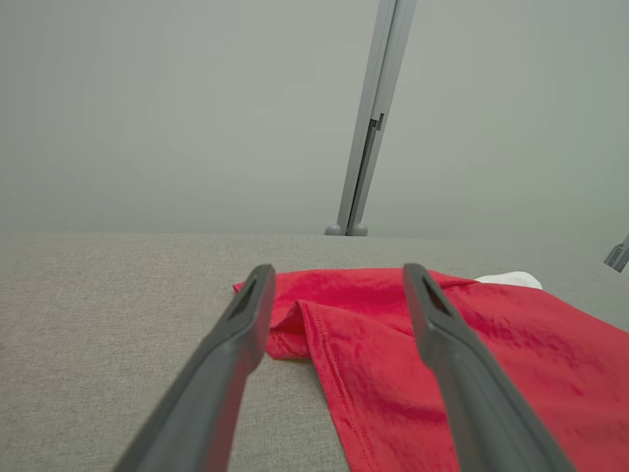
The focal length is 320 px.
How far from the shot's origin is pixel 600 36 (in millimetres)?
647

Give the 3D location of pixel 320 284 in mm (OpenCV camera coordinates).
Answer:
(7, 48, 322)

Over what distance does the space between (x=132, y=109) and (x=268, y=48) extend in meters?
0.257

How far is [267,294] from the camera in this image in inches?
3.72

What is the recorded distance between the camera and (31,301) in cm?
29.7

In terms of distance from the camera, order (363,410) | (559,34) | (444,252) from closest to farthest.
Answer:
(363,410)
(444,252)
(559,34)

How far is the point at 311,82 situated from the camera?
61.6cm

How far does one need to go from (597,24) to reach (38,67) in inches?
42.14

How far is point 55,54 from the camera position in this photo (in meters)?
0.527

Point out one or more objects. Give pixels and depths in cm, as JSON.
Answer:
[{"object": "garment", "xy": [517, 354], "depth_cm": 25.7}]

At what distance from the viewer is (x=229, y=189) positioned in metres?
0.695

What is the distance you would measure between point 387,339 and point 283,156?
0.512 metres

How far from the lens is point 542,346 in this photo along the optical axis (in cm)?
26.0

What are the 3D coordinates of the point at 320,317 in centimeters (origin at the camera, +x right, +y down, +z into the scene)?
(0.5, 6.2, 24.5)

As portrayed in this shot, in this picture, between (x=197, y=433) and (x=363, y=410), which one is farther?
(x=363, y=410)

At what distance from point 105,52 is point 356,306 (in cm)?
56.4

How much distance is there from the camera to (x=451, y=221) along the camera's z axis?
851 millimetres
